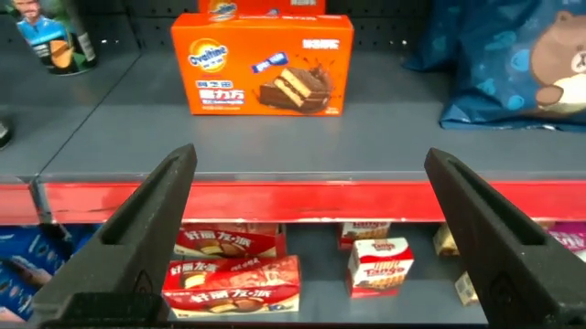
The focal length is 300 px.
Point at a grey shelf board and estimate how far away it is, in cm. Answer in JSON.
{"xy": [371, 144], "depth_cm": 33.5}
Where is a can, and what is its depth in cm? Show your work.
Location: (53, 32)
Opposite edges: (29, 45), (78, 16)
Size in pixels = sqrt((78 - 29)**2 + (45 - 16)**2) = 57 px
Real size ~ 7.5 cm
Depth = focal length * real size / size in pixels = 300 * 7.5 / 57 = 39.5 cm
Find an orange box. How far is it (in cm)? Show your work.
Location: (276, 77)
Opposite edges: (178, 63), (348, 66)
Size in pixels = sqrt((348 - 178)**2 + (66 - 63)**2) = 170 px
Real size ~ 19.0 cm
Depth = focal length * real size / size in pixels = 300 * 19.0 / 170 = 33.5 cm
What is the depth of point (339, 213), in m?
0.300
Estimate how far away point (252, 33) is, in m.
0.314
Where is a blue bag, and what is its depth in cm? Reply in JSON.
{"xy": [519, 90], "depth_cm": 31.5}
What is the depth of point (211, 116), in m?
0.374
